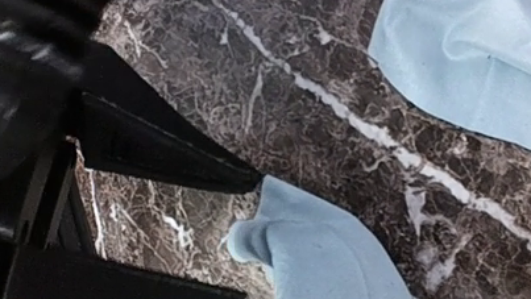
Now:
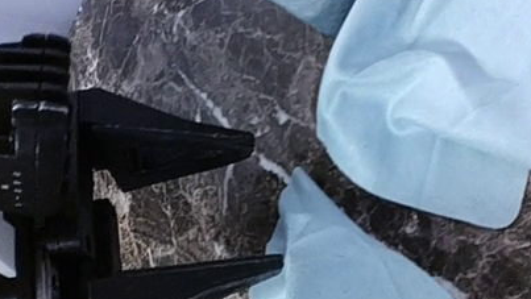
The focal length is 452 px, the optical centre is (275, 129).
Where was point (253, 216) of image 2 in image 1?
[282, 135]
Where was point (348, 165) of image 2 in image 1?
[402, 81]
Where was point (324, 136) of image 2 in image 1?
[380, 51]
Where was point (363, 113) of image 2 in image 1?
[422, 33]
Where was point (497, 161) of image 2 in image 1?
out of view
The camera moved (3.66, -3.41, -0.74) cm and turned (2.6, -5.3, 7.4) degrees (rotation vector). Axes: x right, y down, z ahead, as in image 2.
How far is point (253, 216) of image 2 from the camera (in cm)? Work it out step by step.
Same point in image 1: (282, 135)
Lens distortion: small
Corrected for the turn = (282, 135) rotated by (-2.6, 5.3, -7.4) degrees = (326, 152)
Parallax in x = 326 - 253 = 73 px
Pixels from centre = 326 - 275 = 51 px
Depth = (focal length × move right - pixels from centre × move ahead) / parallax = (452 × 3.66 - 51 × (-0.74)) / 73 = (1654.32 - (-37.74)) / 73 = 1692.06 / 73 = 23.2 cm
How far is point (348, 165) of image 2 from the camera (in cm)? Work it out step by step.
Same point in image 1: (402, 81)
Lens distortion: small
Corrected for the turn = (402, 81) rotated by (-2.6, 5.3, -7.4) degrees = (441, 81)
Parallax in x = 441 - 348 = 93 px
Pixels from centre = 441 - 275 = 166 px
Depth = (focal length × move right - pixels from centre × move ahead) / parallax = (452 × 3.66 - 166 × (-0.74)) / 93 = (1654.32 - (-122.84)) / 93 = 1777.16 / 93 = 19.1 cm
